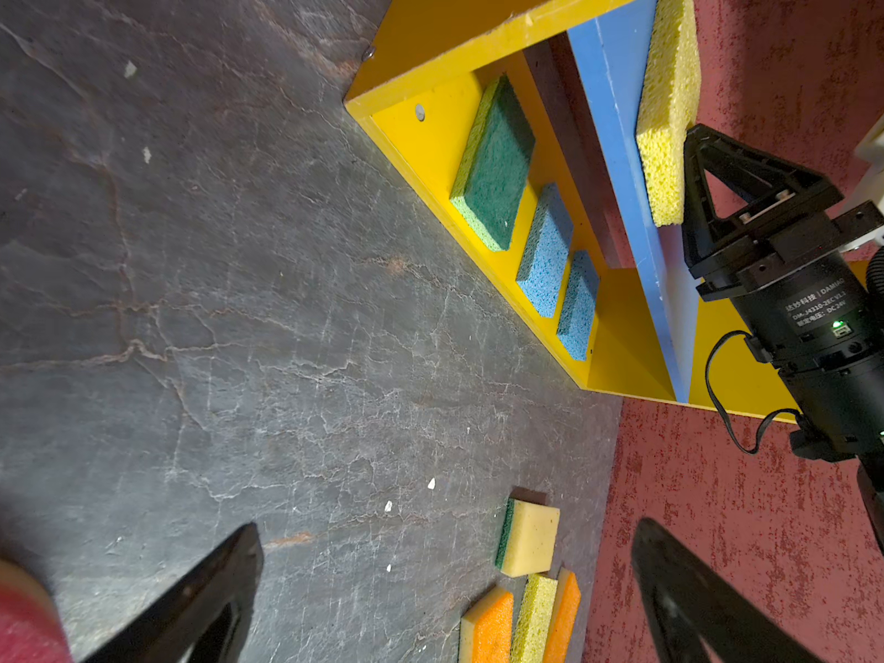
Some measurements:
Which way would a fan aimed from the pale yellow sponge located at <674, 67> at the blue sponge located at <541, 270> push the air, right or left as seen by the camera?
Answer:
Left
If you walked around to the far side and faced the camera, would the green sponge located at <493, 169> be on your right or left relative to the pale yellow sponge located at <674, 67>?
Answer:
Right
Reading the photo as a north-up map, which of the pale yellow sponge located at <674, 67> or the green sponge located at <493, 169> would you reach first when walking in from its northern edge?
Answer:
The pale yellow sponge
